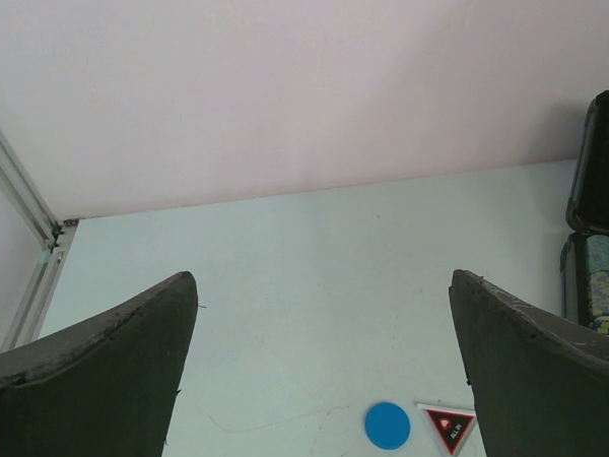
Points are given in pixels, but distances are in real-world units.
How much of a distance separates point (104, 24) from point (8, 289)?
0.410 metres

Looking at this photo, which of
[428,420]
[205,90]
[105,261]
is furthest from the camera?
[105,261]

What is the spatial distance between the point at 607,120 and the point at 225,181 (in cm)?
59.4

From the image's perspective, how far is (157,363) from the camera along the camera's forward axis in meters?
0.116

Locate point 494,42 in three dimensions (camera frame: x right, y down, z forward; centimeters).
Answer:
(28.2, -27.5, 62.7)

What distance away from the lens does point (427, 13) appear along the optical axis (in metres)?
0.590

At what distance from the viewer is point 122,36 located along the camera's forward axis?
0.574 metres

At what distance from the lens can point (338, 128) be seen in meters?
0.703

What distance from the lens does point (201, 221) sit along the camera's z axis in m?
0.734

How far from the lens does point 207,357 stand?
0.557m

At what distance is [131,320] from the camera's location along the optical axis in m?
0.102

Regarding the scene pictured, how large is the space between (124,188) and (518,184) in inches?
26.73

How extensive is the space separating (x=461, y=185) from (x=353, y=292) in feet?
1.003

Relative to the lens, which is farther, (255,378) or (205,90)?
(205,90)

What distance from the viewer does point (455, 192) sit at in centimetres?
74.6

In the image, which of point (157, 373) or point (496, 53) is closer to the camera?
point (157, 373)

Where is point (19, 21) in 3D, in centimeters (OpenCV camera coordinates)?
(-35.1, -25.5, 55.4)

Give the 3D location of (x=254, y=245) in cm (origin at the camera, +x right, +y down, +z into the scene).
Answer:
(-7.7, 2.6, 68.8)

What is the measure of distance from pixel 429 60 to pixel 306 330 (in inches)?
16.96

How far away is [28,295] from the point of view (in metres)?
0.694

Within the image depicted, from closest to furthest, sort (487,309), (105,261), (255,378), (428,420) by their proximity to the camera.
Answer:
(487,309), (428,420), (255,378), (105,261)

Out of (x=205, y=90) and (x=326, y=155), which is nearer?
(x=205, y=90)

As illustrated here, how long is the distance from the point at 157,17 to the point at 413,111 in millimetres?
393
